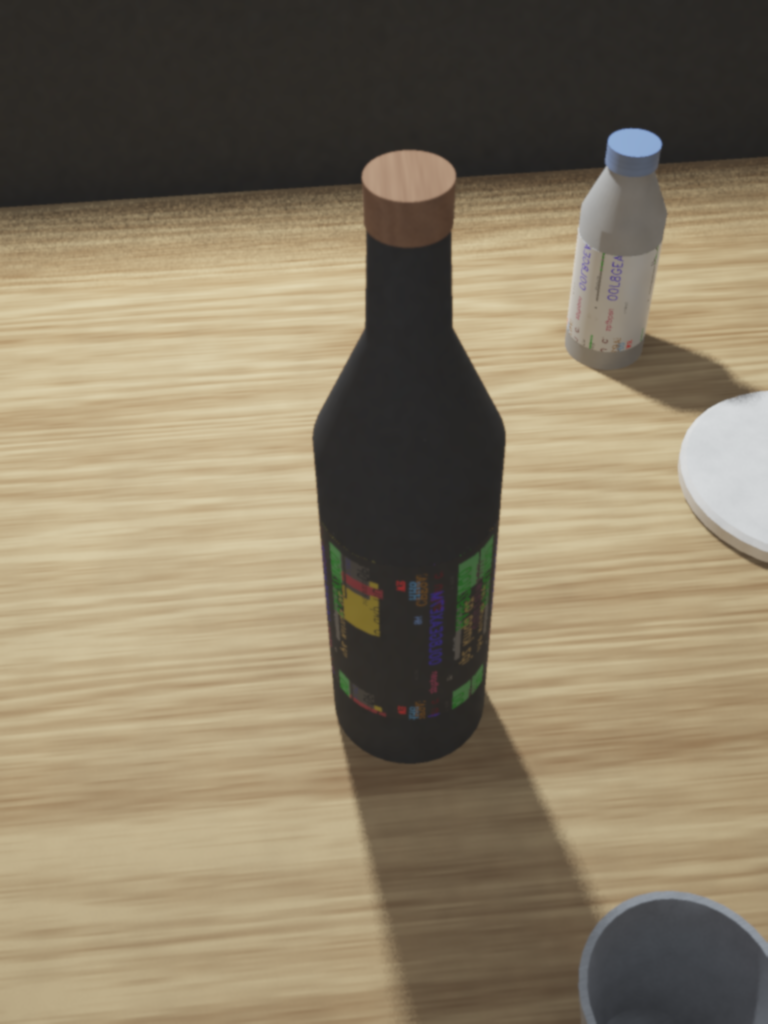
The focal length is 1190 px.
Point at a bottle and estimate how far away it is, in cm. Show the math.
Location: (617, 255)
Edge pixels: (601, 369), (635, 129)
Apparent size = √((635 - 601)² + (369 - 129)²) = 242 px
True size ≈ 15.3 cm
Depth = focal length × true size / apparent size = 1190 × 15.3 / 242 = 75.2 cm
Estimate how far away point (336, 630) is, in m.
0.53
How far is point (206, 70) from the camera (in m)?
0.84
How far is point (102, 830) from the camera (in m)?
0.56
